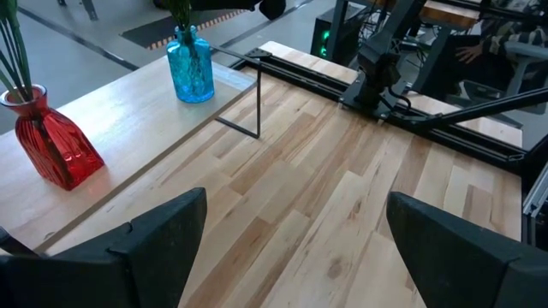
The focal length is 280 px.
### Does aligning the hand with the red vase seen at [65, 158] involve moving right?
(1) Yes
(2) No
(2) No

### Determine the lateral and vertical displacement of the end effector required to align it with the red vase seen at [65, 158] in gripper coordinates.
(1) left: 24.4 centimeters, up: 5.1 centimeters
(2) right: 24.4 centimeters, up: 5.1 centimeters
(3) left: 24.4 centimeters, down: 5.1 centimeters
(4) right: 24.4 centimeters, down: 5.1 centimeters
(3) left: 24.4 centimeters, down: 5.1 centimeters

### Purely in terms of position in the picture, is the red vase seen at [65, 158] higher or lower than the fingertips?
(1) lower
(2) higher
(2) higher

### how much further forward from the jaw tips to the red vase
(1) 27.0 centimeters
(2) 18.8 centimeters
(2) 18.8 centimeters

